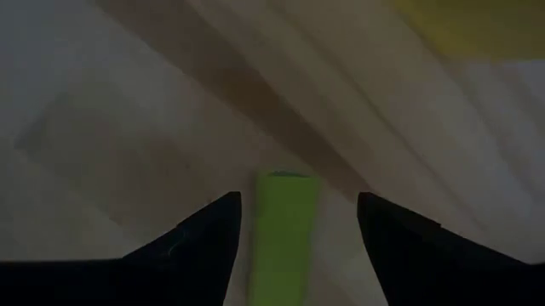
The image puts the green block at (283, 229) at a depth of 0.132 m.
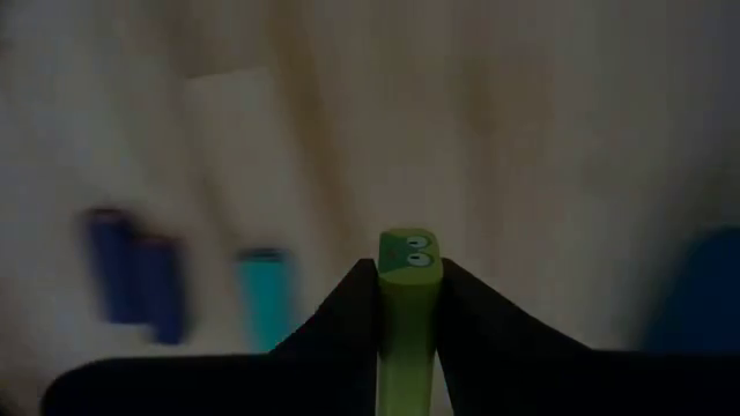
The image puts the lime-green block at (407, 303) at a depth of 0.084 m.
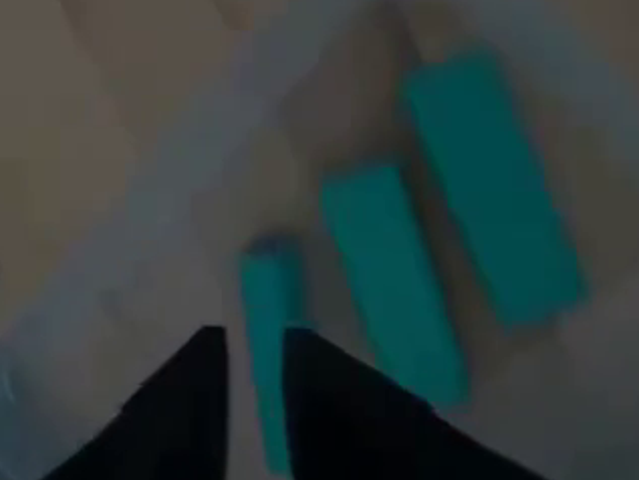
The image puts pixel (436, 323) at a depth of 0.196 m.
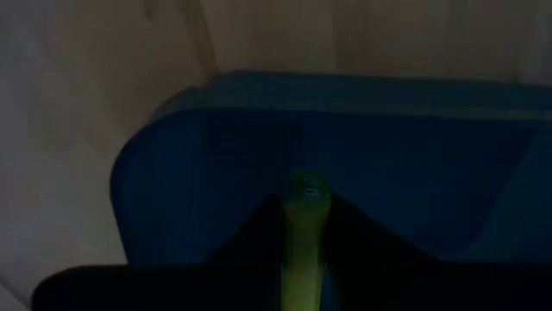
The image puts pixel (38, 34) at a depth of 0.094 m.
